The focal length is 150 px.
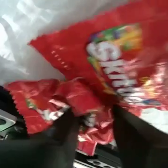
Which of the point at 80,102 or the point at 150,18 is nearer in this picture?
the point at 150,18

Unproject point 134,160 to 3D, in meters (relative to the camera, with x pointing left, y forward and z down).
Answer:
(-0.023, 0.068, 0.034)

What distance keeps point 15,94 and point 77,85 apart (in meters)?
0.050

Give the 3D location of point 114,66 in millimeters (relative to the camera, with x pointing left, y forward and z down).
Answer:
(-15, 77, -9)

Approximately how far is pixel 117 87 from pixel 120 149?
3.5 cm

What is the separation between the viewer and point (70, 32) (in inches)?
2.87

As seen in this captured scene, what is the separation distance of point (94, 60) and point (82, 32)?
1.6 centimetres

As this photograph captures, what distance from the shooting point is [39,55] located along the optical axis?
93mm

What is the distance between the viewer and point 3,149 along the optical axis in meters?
0.034

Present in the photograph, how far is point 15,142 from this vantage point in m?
0.036

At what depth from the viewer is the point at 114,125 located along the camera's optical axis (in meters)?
0.095

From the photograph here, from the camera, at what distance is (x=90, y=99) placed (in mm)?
88

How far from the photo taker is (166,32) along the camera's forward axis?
2.47 inches

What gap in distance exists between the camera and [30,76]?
109 mm

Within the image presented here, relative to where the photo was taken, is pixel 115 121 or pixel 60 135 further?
pixel 115 121

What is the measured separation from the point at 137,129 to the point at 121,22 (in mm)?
47

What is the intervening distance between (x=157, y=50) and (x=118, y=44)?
17mm

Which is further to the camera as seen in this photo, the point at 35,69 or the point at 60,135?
the point at 35,69

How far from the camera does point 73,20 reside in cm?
7.2

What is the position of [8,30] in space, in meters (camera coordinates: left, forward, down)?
(0.042, 0.081, -0.029)

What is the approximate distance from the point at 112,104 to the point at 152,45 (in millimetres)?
46
